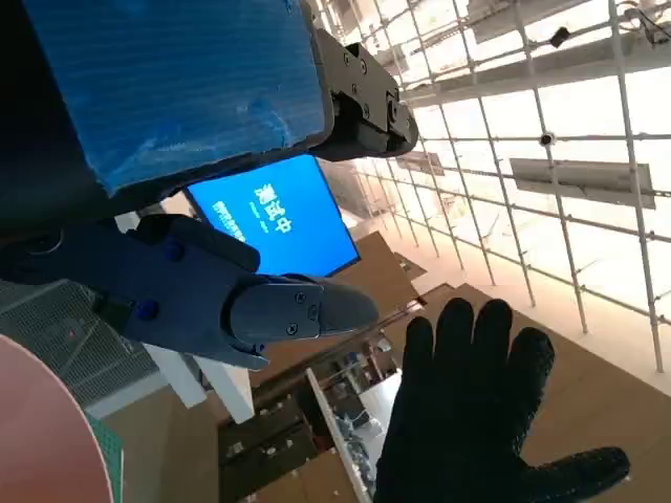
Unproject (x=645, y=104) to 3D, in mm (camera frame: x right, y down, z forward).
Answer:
(1709, -824, 2236)

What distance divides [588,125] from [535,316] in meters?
1.600

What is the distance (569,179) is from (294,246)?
2.627 meters

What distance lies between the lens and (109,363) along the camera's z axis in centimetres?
122.2

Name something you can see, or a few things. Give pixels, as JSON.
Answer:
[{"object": "glove", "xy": [477, 420]}]

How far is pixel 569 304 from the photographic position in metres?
3.461

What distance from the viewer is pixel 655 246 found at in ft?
8.587

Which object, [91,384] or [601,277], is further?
[601,277]

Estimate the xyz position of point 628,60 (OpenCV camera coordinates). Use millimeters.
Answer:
(1537, -1014, 2126)

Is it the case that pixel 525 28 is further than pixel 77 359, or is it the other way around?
pixel 525 28

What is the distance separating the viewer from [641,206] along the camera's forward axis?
8.399ft

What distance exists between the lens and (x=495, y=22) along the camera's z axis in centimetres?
289.5

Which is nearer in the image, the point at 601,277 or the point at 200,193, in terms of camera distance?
the point at 200,193

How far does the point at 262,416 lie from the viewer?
289.9 cm

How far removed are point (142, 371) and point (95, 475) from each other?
1049 millimetres

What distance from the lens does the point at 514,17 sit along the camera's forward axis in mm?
2724

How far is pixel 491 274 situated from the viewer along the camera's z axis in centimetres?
433.5

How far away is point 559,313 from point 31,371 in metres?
3.777
